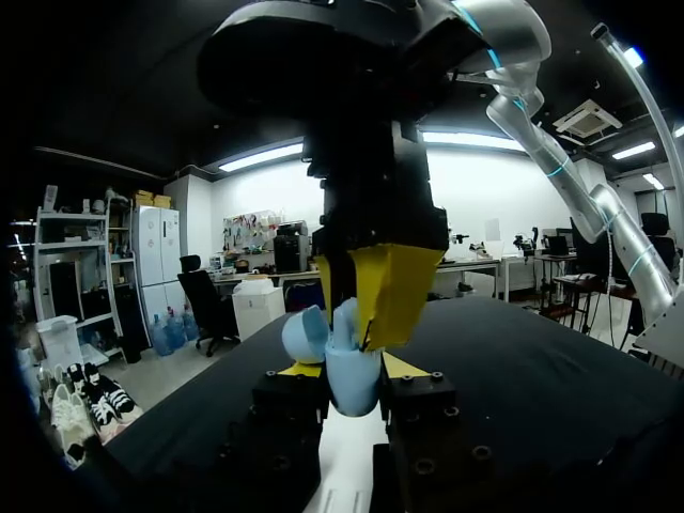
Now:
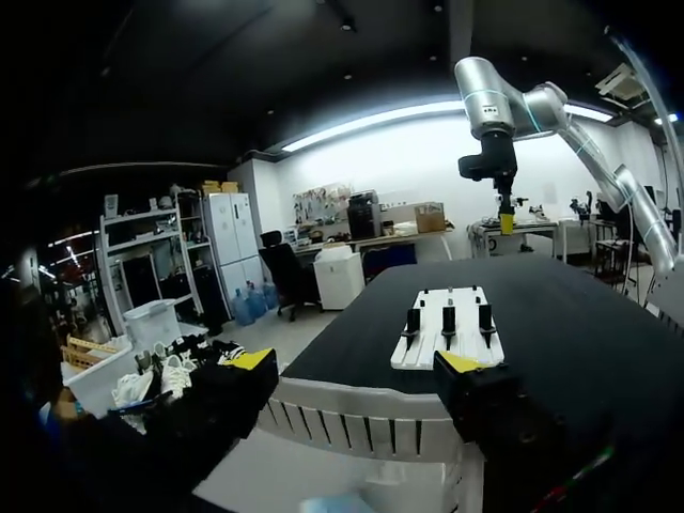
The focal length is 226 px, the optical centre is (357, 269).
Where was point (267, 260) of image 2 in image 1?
[185, 286]
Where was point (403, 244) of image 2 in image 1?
hidden
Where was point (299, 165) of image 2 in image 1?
[234, 187]
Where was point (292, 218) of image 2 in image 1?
[220, 243]
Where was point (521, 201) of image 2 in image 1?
[460, 238]
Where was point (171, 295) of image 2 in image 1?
[92, 311]
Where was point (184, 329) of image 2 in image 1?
[87, 354]
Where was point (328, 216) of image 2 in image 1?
[256, 245]
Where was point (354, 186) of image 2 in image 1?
[285, 215]
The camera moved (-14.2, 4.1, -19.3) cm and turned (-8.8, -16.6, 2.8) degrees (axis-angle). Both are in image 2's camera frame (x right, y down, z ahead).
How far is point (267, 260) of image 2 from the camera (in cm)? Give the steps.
Match in image 1: (185, 286)
Lens distortion: too large to triangulate
Estimated depth: about 246.4 cm
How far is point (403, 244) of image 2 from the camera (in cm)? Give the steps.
Match in image 1: hidden, so can't triangulate
Estimated depth: about 314.7 cm
